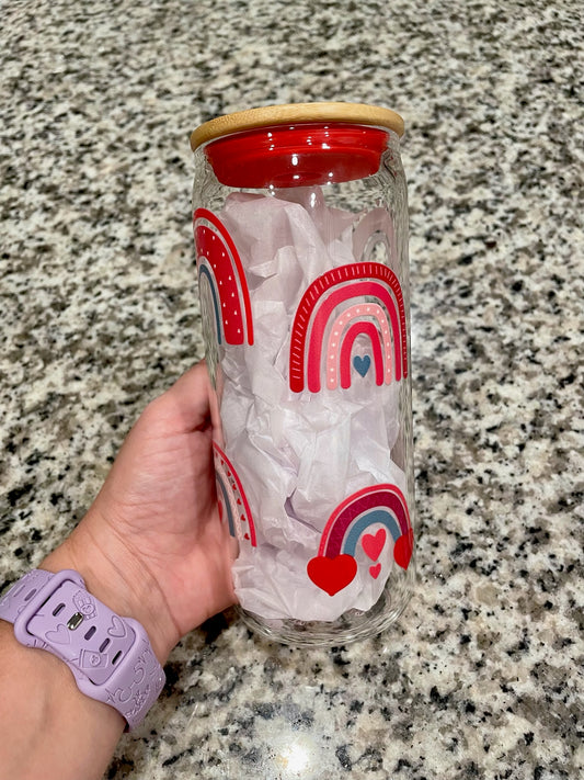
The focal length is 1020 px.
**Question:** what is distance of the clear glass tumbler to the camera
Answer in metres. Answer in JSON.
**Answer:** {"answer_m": 0.309}

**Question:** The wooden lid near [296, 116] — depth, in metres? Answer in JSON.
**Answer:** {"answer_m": 0.293}

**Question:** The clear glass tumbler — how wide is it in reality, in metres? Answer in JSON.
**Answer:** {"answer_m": 0.062}

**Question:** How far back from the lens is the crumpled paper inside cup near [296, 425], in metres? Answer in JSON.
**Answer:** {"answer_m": 0.313}

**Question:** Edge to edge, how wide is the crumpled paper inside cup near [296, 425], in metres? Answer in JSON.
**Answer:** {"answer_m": 0.054}

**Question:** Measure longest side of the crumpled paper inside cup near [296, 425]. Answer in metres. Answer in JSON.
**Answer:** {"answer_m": 0.133}

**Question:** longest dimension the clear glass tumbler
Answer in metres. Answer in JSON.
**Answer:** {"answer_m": 0.167}

